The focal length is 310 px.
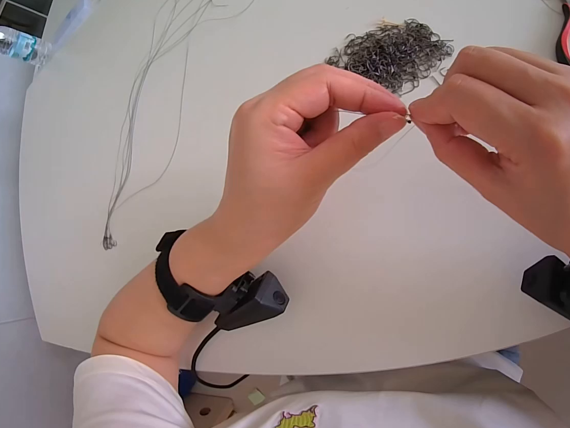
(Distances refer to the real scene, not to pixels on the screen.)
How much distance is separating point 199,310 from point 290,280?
8.3cm

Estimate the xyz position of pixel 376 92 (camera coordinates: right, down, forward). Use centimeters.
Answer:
(4.7, -6.3, 14.9)

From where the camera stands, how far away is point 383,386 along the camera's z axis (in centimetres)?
27.2

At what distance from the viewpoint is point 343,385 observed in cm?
29.6

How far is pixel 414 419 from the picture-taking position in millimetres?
190

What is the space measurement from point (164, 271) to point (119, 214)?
18.9 centimetres

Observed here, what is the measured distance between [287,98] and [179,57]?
244 millimetres

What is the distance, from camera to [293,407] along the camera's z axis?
0.711 ft

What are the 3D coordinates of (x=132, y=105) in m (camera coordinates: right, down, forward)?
(-0.194, -0.137, 0.346)

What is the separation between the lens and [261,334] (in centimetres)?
28.0

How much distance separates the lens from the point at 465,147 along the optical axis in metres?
0.127

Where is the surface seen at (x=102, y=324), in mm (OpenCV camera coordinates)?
(-185, 110, 262)

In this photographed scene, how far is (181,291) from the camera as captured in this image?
207 millimetres

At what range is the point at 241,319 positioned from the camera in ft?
0.845

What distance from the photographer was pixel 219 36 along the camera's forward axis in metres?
0.295
